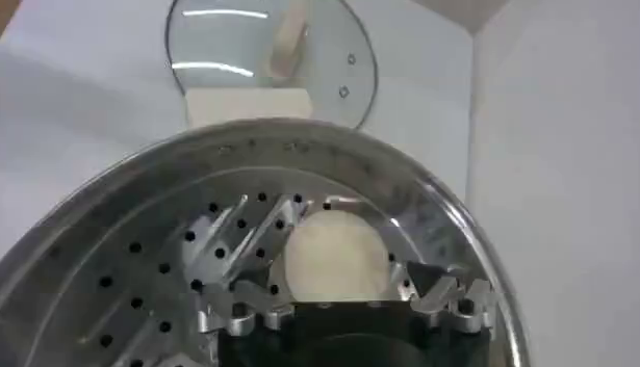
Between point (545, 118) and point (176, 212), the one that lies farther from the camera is point (545, 118).
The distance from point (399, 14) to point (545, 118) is 29.1 centimeters.
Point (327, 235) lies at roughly 21.8 centimeters from the camera.
